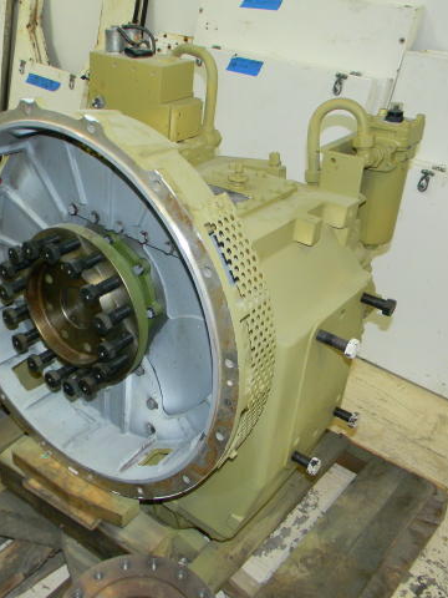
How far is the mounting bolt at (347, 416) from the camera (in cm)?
156.7
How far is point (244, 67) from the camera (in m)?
2.382
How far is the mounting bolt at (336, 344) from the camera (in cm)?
123.9
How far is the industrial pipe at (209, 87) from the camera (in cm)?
118.0
